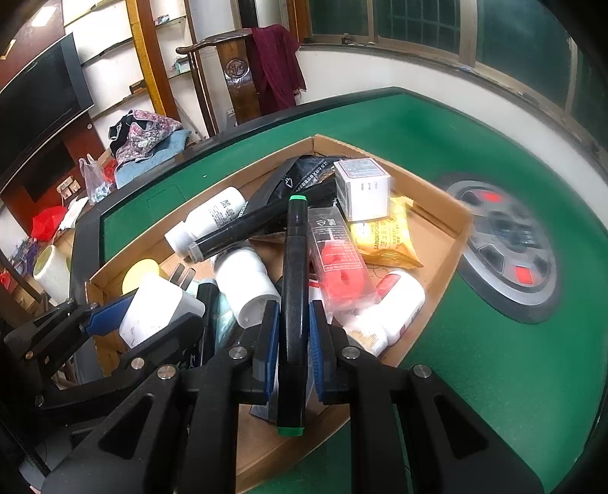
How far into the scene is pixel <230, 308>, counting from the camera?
14.5 centimetres
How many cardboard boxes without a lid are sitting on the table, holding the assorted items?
There is one open cardboard box on the table.
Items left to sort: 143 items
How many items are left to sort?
There are 143 items left to sort.
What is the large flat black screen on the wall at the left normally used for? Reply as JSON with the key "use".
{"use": "watching television or videos"}
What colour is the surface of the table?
Green
